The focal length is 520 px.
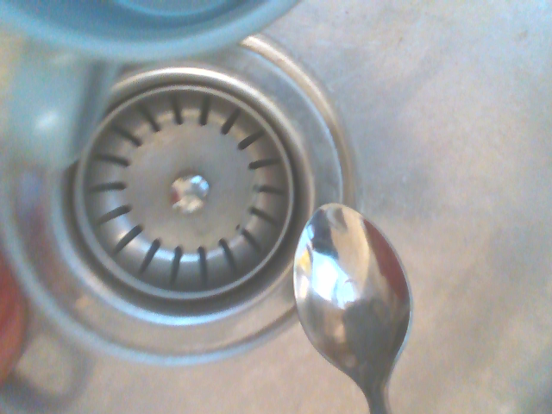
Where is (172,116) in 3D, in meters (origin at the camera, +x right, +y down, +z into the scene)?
(-0.037, -0.033, 0.188)

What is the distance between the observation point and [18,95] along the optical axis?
10.2cm

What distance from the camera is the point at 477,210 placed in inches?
7.58

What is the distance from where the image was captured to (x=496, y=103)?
0.602 ft

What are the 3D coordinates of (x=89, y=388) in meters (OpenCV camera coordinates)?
(-0.069, 0.067, 0.196)

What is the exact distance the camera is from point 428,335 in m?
0.203

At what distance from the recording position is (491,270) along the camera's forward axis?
199 mm

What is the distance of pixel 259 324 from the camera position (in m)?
0.198

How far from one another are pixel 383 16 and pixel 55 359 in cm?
16.6

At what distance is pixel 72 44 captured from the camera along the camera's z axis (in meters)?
0.090

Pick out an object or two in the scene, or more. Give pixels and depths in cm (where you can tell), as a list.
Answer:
- round drain strainer (185, 195): 19.8 cm
- spoon (353, 292)

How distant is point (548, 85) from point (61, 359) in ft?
0.653

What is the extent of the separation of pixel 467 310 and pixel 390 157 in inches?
2.67

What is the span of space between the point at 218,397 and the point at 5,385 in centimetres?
7.8

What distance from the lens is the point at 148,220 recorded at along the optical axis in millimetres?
199
